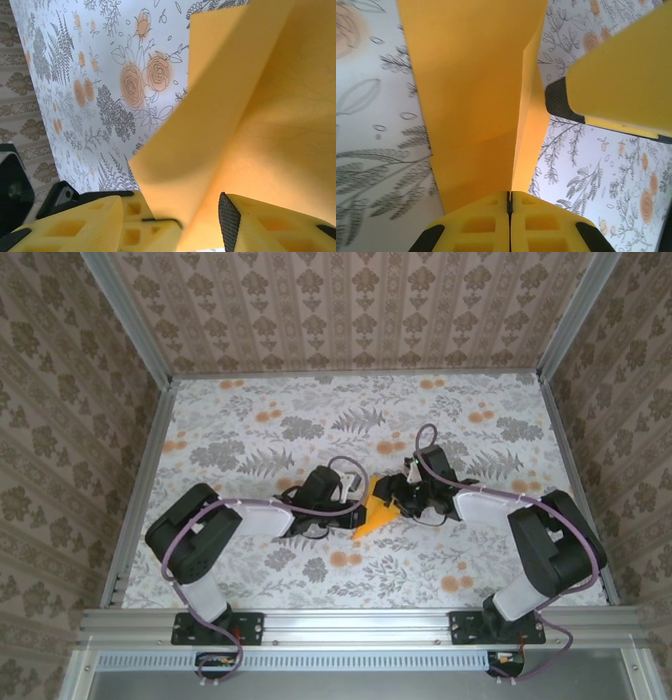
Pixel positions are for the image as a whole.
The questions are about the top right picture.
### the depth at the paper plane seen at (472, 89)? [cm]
Around 12 centimeters

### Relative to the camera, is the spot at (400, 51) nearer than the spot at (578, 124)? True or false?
True

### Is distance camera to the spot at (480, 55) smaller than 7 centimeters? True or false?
False

